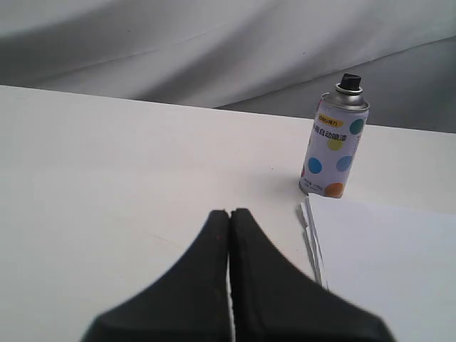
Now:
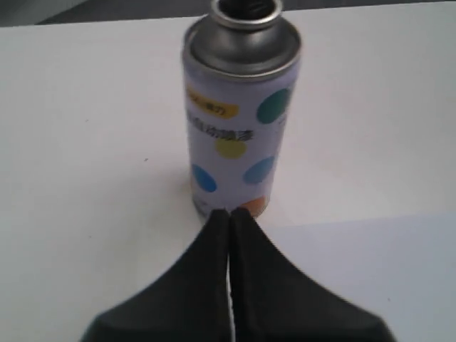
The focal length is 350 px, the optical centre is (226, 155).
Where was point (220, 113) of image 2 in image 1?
[334, 125]
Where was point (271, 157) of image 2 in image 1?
[351, 156]
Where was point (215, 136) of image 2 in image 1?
[329, 137]
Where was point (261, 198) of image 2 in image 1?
[341, 185]
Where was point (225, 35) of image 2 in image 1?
[339, 97]
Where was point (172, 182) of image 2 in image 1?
[287, 181]
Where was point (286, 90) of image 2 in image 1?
[362, 121]
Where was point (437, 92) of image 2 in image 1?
[444, 170]
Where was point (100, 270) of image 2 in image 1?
[254, 205]
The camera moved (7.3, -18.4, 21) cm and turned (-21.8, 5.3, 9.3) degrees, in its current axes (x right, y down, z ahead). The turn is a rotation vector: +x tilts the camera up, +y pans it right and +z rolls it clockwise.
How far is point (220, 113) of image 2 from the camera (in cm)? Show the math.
Match in image 1: (334, 125)
Lens distortion: small
Corrected for the turn = (334, 125) rotated by (21.8, -5.3, -9.3) degrees = (292, -35)
Shift in y = -35 - 113 = -148 px
Pixels from centre = -35 - 155 = -190 px
Depth = (focal length × move down - pixels from centre × move ahead) / shift = (350 × (-18.4) - (-190) × 21) / (-148) = (-6440 - (-3990)) / (-148) = -2450 / (-148) = 16.6 cm
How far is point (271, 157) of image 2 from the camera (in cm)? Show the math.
Match in image 1: (351, 156)
Lens distortion: small
Corrected for the turn = (351, 156) rotated by (21.8, -5.3, -9.3) degrees = (311, -1)
Shift in y = -1 - 157 = -158 px
Pixels from centre = -1 - 155 = -156 px
Depth = (focal length × move down - pixels from centre × move ahead) / shift = (350 × (-18.4) - (-156) × 21) / (-158) = (-6440 - (-3276)) / (-158) = -3164 / (-158) = 20.0 cm
